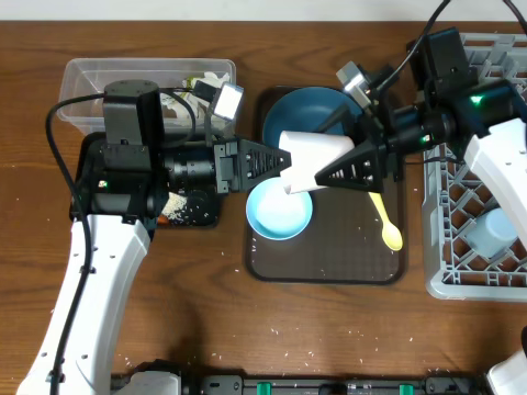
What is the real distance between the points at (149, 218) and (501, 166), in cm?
35.8
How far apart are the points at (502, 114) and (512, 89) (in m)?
0.035
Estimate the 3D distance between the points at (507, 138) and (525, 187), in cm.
5.3
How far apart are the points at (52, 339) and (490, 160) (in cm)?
43.2
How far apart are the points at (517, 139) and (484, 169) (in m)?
0.042
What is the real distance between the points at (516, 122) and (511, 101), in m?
0.026
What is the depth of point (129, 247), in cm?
48.3
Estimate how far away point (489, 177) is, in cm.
50.7
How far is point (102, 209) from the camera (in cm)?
49.3
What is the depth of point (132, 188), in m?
0.506
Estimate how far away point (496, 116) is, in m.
0.503
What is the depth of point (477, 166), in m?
0.518
